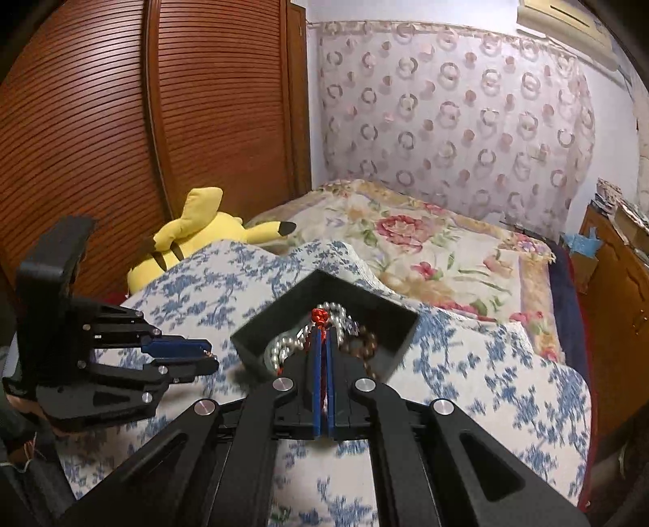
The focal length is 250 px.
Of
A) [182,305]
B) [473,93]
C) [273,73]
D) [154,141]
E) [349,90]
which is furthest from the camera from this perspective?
[349,90]

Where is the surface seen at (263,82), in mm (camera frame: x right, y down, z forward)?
(-277, -885, 884)

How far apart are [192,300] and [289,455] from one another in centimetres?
25.6

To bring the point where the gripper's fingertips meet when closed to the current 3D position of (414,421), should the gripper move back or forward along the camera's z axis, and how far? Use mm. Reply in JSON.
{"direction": "back", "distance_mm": 63}

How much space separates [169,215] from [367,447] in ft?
3.13

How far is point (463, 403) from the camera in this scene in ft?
0.64

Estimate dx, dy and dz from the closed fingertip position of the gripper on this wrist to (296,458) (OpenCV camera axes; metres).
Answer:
(-0.024, 0.122, 0.041)

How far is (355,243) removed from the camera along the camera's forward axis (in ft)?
3.11

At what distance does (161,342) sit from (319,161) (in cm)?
234.8

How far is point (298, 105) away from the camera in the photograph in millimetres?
1170

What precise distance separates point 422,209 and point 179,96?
1215 millimetres

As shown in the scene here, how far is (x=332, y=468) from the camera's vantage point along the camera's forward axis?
16.2 centimetres

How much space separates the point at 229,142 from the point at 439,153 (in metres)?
1.51

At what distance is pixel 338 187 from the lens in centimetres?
131.7

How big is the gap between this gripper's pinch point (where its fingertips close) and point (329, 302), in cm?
16.0

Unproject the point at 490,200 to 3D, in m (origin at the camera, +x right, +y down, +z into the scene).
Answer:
(1.294, -0.566, 1.561)

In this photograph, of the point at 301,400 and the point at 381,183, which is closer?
the point at 301,400

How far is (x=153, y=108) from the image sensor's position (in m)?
0.54

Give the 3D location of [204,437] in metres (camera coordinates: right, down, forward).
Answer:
(-0.033, 0.045, 0.052)

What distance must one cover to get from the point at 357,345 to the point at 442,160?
1.88 meters

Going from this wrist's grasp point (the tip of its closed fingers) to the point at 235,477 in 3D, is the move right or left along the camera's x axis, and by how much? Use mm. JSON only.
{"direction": "left", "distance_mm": 22}

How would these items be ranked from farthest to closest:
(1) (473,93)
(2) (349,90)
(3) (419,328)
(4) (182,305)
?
(2) (349,90)
(1) (473,93)
(4) (182,305)
(3) (419,328)

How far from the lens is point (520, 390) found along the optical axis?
0.620 ft

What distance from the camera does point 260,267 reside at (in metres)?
0.39

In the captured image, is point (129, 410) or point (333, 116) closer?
point (129, 410)

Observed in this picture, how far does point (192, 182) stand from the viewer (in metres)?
0.81

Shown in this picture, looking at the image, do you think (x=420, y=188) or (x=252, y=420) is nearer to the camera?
(x=252, y=420)
